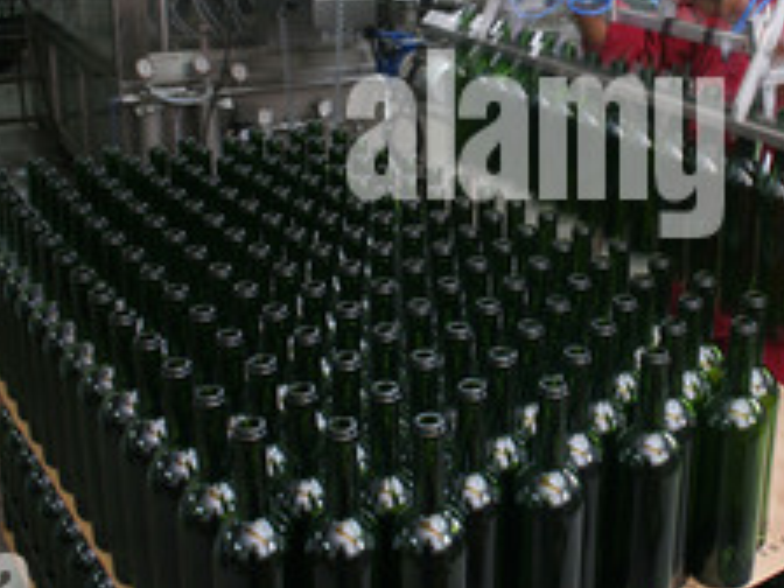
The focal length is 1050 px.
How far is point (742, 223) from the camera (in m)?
1.612
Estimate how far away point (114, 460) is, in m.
1.273
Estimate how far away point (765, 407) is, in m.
1.309
